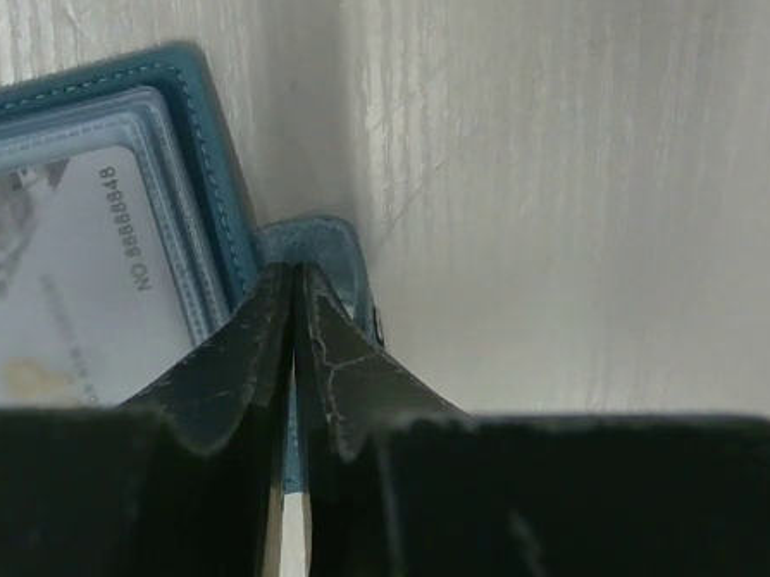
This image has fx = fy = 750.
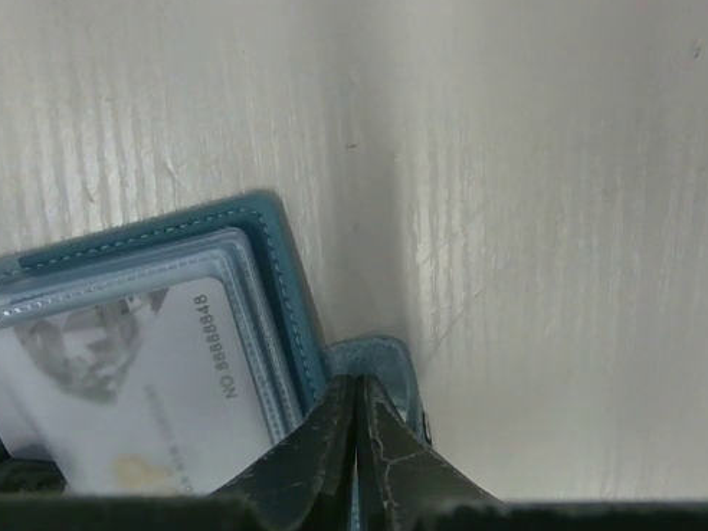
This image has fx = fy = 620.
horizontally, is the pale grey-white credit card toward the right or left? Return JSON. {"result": "left"}
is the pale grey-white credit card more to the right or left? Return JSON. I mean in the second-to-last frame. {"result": "left"}
